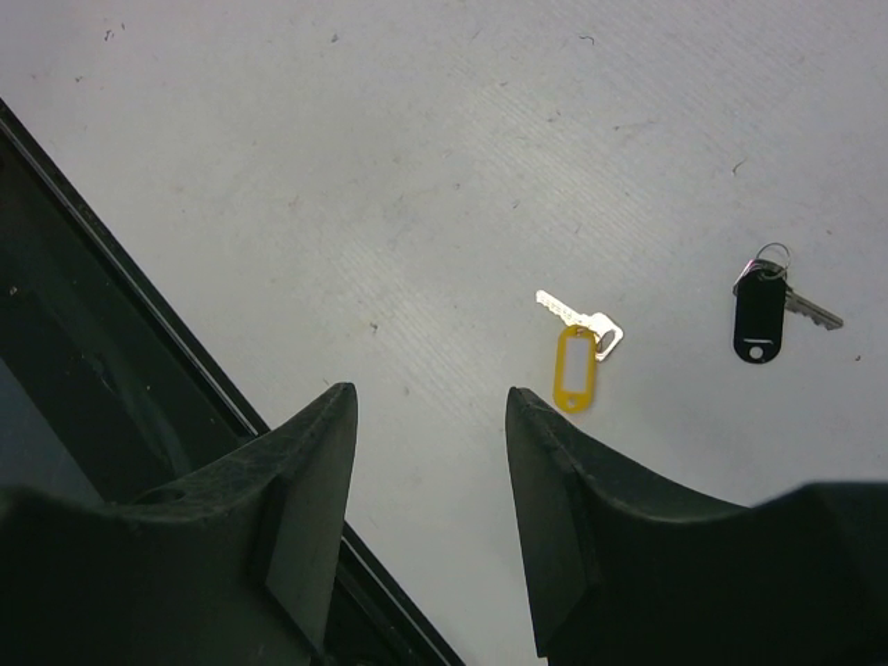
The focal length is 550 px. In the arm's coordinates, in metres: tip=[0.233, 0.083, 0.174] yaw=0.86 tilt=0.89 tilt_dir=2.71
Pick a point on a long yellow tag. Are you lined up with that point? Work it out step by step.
Long yellow tag: at (575, 364)
Spot straight below the gripper: (531, 357)
Gap right in the picture ≈ 0.026 m
Gap up in the picture ≈ -0.003 m
Picture right, in the arm's axes = (cos(yaw), sin(yaw)) = (cos(0.86), sin(0.86)) = (0.652, 0.758)
Picture up, in the arm's axes = (-sin(yaw), cos(yaw)) = (-0.758, 0.652)
Move = gap right * picture right + gap up * picture up = 0.026 * (0.652, 0.758) + (-0.003) * (-0.758, 0.652) = (0.019, 0.018) m
New position = tip + move = (0.233, 0.083) + (0.019, 0.018) = (0.252, 0.101) m
Length of the move = sqrt(0.019^2 + 0.018^2) = 0.026 m
Lined up (within 0.02 m)? 0.026 >= 0.02, so no
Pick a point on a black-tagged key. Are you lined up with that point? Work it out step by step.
Black-tagged key: at (759, 287)
Spot straight below the gripper: (531, 357)
Gap right in the picture ≈ 0.117 m
Gap up in the picture ≈ 0.039 m
Picture right, in the arm's axes = (cos(yaw), sin(yaw)) = (cos(0.86), sin(0.86)) = (0.652, 0.758)
Picture up, in the arm's axes = (-sin(yaw), cos(yaw)) = (-0.758, 0.652)
Move = gap right * picture right + gap up * picture up = 0.117 * (0.652, 0.758) + 0.039 * (-0.758, 0.652) = (0.047, 0.114) m
New position = tip + move = (0.233, 0.083) + (0.047, 0.114) = (0.280, 0.197) m
Length of the move = sqrt(0.047^2 + 0.114^2) = 0.123 m
Lined up (within 0.02 m)? 0.123 >= 0.02, so no
